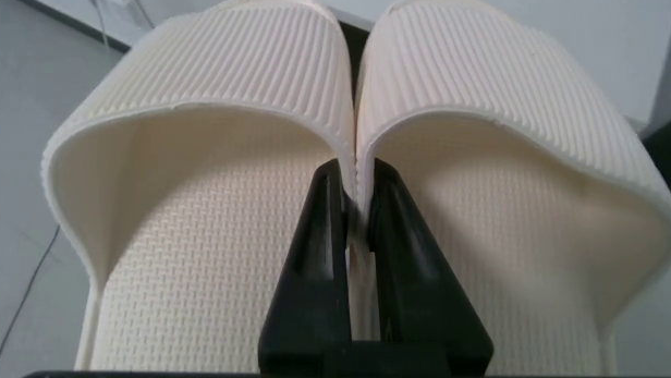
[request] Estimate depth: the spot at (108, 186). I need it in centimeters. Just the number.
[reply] 13.9
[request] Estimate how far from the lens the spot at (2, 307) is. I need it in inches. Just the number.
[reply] 42.1
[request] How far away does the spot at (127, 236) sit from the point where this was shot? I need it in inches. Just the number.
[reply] 5.6
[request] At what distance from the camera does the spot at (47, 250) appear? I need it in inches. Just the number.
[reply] 45.7
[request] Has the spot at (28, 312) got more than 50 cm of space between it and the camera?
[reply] yes
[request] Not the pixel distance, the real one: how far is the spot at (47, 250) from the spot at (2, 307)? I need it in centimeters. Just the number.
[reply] 19.3
